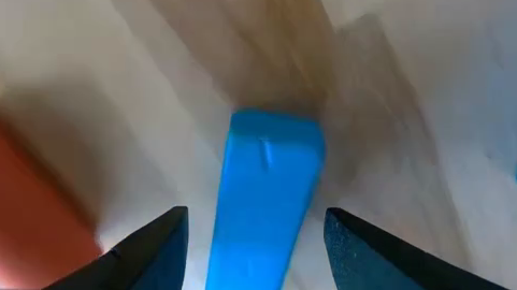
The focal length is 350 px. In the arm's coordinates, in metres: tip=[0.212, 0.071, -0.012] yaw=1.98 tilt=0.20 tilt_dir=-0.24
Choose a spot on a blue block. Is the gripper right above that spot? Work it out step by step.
Blue block: pixel (275, 141)
Going straight down, the gripper lands at: (263, 225)
Offset right in the image ≈ 0.002 m
Offset up in the image ≈ 0.035 m
Image right, in the arm's axes = (cos(yaw), sin(yaw)) = (cos(1.98), sin(1.98)) = (-0.398, 0.917)
Image up, in the arm's axes = (-sin(yaw), cos(yaw)) = (-0.917, -0.398)
Move = offset right · image right + offset up · image up = 0.002 · (-0.398, 0.917) + 0.035 · (-0.917, -0.398) = (-0.033, -0.012) m
Target = tip + move = (0.212, 0.071) + (-0.033, -0.012) = (0.179, 0.059) m
Distance to move = √((-0.033)² + (-0.012)²) = 0.035 m
Lined up (within 0.02 m)? 0.035 ≥ 0.02, so no
